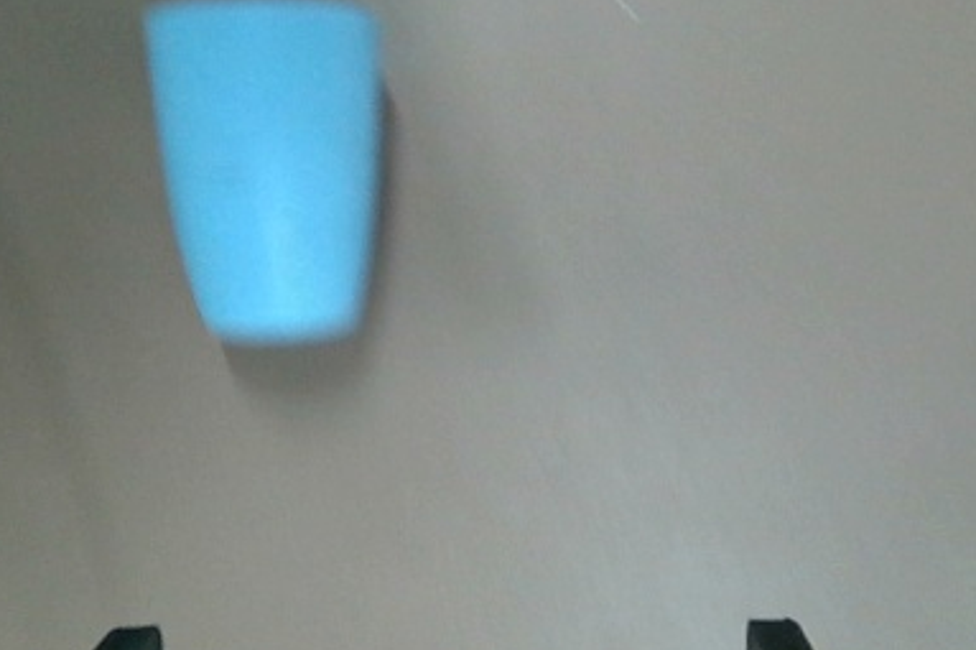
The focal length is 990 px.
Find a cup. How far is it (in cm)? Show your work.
Pixel: (266, 82)
Edge pixels: (164, 169), (378, 169)
Span in the image = 378 - 164 = 214 px
True span ≈ 6.8 cm
Distance = focal length · true span / span in the image = 990 · 6.8 / 214 = 31.5 cm
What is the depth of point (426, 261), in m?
0.369
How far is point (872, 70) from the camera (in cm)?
37.3
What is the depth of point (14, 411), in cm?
36.2
